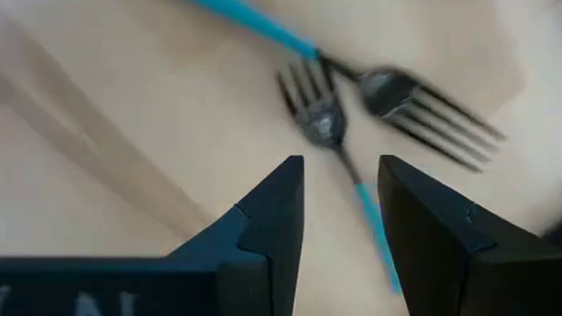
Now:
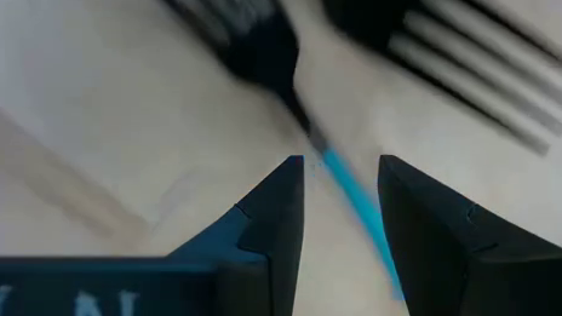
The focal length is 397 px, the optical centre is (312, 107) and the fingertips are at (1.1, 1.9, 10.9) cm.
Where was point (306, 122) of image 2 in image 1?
[348, 166]
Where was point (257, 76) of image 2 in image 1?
[322, 141]
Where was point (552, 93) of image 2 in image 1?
[481, 142]
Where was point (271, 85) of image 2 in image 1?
[330, 145]
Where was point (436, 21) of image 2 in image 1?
[420, 106]
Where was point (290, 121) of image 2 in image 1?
[339, 167]
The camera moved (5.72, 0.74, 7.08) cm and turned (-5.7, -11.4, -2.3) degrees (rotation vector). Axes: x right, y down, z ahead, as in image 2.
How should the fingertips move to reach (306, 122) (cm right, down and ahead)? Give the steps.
In image 1: (348, 166)
Lens distortion: small
Without the rotation = (348, 166) rotated by (5.7, 11.4, 2.3) degrees = (428, 131)
Shift in x = 428 − 306 = 122 px
Pixels from centre = 428 − 312 = 116 px
Depth = (focal length × move right − pixels from centre × move ahead) ÷ shift = (397 × 5.72 − 116 × 7.08) ÷ 122 = (2270.84 − 821.28) ÷ 122 = 1449.56 ÷ 122 = 11.9 cm
Right of the camera = (x − centre x) × depth ÷ focal length = (306 − 312) × 11.9 ÷ 397 = -0.2 cm
Down from the camera = (y − centre y) × depth ÷ focal length = (122 − 107) × 11.9 ÷ 397 = 0.4 cm
From the fingertips = (right, down, depth) − fingertips = (-0.2, 0.4, 11.9) − (1.1, 1.9, 10.9) = (-1.3, -1.5, 1.0) cm
Would closing now pinch that exact spot? maybe
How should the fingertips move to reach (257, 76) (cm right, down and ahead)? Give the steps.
In image 1: (322, 141)
Lens distortion: small
Without the rotation = (322, 141) rotated by (5.7, 11.4, 2.3) degrees = (402, 104)
Shift in x = 402 − 257 = 145 px
Pixels from centre = 402 − 312 = 90 px
Depth = (focal length × move right − pixels from centre × move ahead) ÷ shift = (397 × 5.72 − 90 × 7.08) ÷ 145 = (2270.84 − 637.2) ÷ 145 = 1633.64 ÷ 145 = 11.3 cm
Right of the camera = (x − centre x) × depth ÷ focal length = (257 − 312) × 11.3 ÷ 397 = -1.6 cm
Down from the camera = (y − centre y) × depth ÷ focal length = (76 − 107) × 11.3 ÷ 397 = -0.9 cm
From the fingertips = (right, down, depth) − fingertips = (-1.6, -0.9, 11.3) − (1.1, 1.9, 10.9) = (-2.7, -2.8, 0.4) cm
Would closing now pinch that exact spot? no
